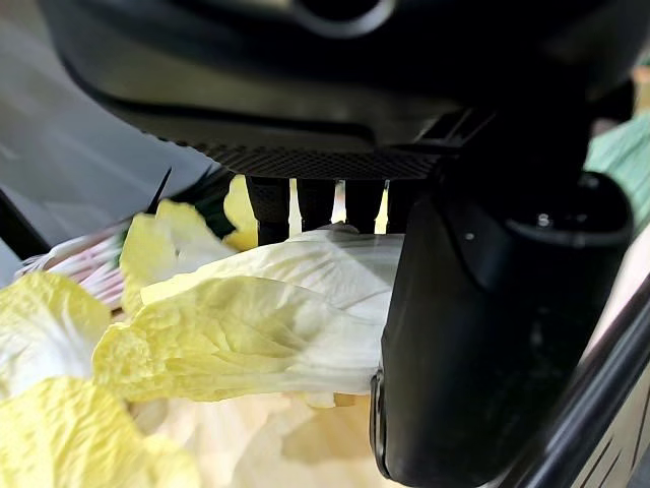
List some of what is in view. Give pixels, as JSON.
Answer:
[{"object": "cabbage", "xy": [253, 325]}]

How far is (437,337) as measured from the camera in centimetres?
6.3

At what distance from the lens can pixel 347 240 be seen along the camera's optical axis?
0.415 ft

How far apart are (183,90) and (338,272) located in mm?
81

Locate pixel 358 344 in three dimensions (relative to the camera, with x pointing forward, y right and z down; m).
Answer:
(0.115, 0.007, 0.033)

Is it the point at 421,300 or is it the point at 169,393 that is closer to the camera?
the point at 421,300

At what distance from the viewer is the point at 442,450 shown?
67mm

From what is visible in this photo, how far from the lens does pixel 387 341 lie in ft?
0.273

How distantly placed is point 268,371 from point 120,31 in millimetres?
112

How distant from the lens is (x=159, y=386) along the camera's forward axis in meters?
0.138

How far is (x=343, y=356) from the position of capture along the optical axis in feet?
0.383

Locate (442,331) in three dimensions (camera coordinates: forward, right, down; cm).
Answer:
(6.2, 2.1, 1.5)

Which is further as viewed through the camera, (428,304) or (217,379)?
(217,379)

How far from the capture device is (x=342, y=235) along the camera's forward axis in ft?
0.420

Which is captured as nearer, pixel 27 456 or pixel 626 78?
pixel 626 78

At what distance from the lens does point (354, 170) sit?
0.082 m

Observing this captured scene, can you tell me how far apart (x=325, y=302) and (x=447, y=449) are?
0.064m
